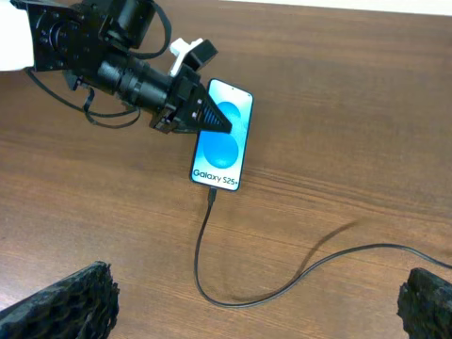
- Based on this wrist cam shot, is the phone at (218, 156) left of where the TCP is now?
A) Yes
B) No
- A
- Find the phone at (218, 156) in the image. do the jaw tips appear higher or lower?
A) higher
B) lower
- B
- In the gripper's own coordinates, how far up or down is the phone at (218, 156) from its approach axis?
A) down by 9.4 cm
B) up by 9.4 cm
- A
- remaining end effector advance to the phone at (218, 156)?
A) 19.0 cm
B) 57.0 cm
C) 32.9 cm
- C
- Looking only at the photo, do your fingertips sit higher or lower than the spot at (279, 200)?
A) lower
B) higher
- A
